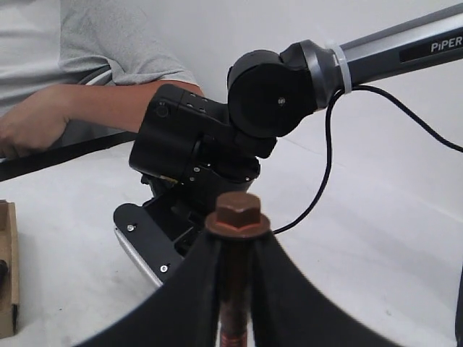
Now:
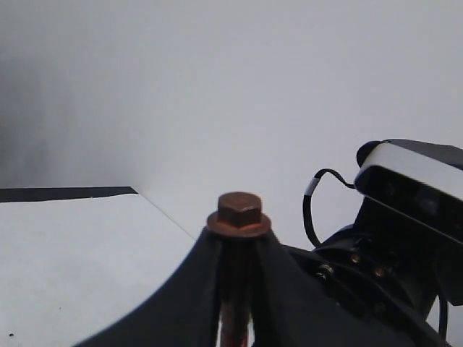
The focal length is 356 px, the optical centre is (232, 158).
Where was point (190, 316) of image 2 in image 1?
on the gripper
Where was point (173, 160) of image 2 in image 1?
hidden
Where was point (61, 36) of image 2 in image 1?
out of view
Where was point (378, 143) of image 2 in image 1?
moved
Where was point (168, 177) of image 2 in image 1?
hidden
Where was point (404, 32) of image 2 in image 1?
out of view
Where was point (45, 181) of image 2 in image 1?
hidden
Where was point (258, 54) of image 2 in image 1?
out of view
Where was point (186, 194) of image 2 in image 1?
hidden
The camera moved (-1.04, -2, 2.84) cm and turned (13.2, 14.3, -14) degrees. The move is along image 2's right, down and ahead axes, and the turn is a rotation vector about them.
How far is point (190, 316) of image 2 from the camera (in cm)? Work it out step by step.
Match in image 1: it moves with the camera, so can't triangulate
Depth ≈ 6.8 cm
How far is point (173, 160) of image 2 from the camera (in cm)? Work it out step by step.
Match in image 1: hidden, so can't triangulate
Depth ≈ 80.2 cm
